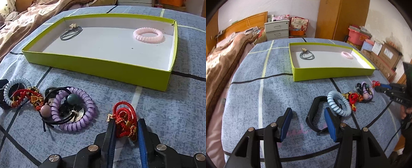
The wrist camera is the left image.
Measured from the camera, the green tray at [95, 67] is 0.16 metres away.
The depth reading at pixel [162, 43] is 0.20 metres.
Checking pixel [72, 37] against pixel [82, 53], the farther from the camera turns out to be pixel [72, 37].
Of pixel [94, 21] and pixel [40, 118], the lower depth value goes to pixel [40, 118].
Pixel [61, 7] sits 0.72 metres from the camera.
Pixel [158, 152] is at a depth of 0.06 metres.
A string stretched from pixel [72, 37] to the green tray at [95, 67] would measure 0.15 metres.
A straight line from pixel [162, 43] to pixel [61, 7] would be 0.79 metres long.
